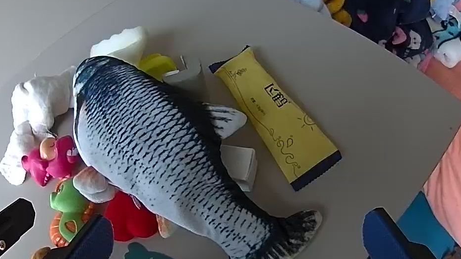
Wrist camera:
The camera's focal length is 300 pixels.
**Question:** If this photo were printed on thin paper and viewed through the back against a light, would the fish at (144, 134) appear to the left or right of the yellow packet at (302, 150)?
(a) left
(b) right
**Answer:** b

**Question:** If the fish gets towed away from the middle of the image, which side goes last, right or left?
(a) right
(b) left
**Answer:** a

